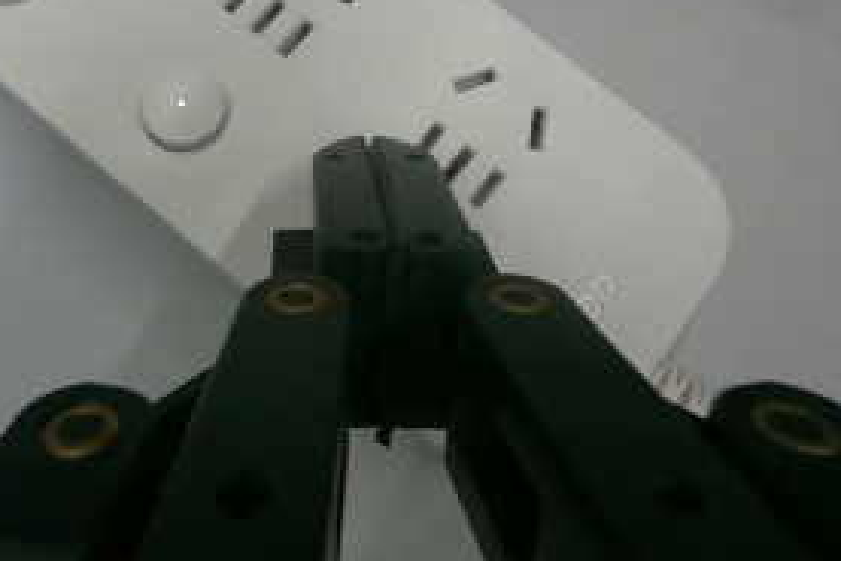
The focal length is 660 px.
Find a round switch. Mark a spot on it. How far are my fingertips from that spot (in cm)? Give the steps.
Where the fingertips would meet: pixel (354, 199), depth ≈ 10.8 cm
Round switch: pixel (183, 107), depth ≈ 11.2 cm
Forward = object depth - fingertip depth = 11.2 - 10.8 = 0.4 cm
Right of the fingertips ≈ -2.9 cm
Down from the fingertips ≈ -1.6 cm
Distance = √(forward² + right² + down²) = √(0.4² + (-2.9)² + (-1.6)²) = 3.3 cm
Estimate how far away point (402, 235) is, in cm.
8.1
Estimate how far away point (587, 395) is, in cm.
6.1
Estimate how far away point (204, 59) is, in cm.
11.5
